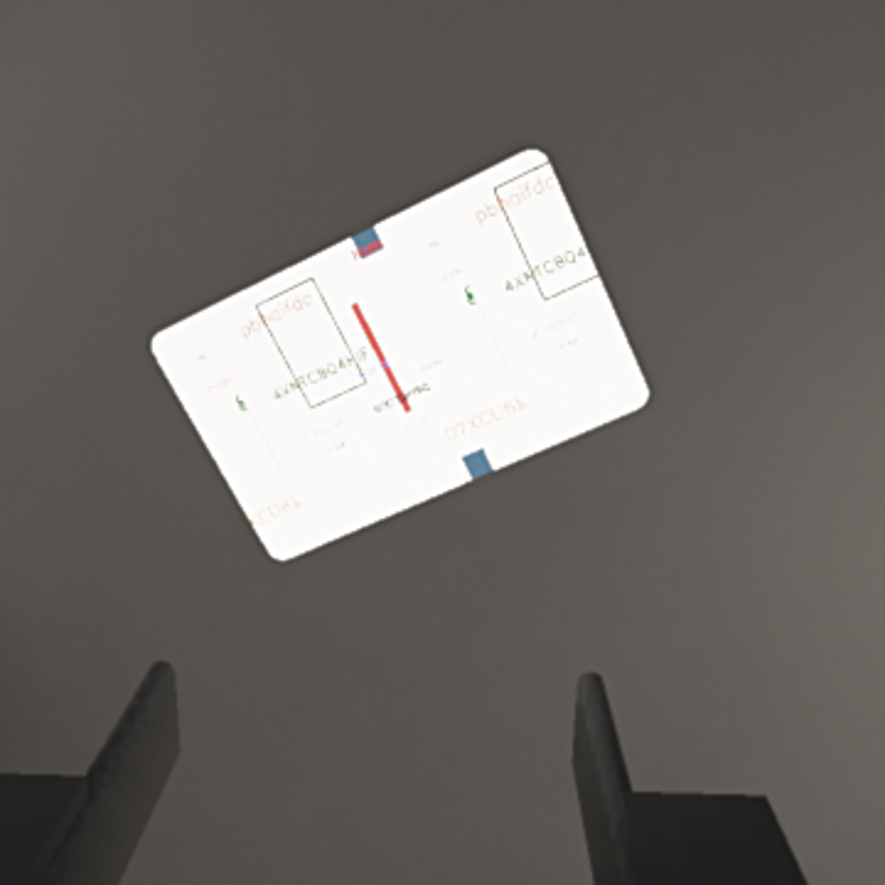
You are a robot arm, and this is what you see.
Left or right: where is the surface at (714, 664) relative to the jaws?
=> right
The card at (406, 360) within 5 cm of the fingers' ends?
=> no
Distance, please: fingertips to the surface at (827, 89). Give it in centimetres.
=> ~13.5 cm
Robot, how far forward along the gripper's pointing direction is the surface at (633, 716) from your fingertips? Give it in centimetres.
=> ~9.0 cm
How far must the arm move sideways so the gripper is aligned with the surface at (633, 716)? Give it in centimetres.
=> right 4.9 cm
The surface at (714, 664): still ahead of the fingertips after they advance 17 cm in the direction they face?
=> no
